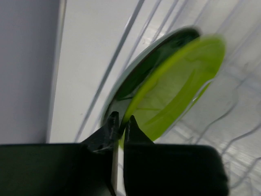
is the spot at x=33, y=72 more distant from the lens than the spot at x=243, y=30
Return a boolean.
True
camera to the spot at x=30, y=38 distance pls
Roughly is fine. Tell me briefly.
Looks like 12 in.
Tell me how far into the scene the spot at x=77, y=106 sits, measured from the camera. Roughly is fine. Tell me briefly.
Roughly 13 in from the viewpoint.
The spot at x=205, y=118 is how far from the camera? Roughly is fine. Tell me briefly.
Roughly 9 in.
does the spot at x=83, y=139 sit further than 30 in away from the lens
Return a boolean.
False
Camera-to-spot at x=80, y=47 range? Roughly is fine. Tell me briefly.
Close to 11 in.
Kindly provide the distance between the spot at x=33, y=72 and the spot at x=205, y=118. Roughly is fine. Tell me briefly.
Roughly 13 in in a straight line.
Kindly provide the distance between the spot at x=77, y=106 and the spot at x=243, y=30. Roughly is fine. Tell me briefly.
It comes to 12 in.
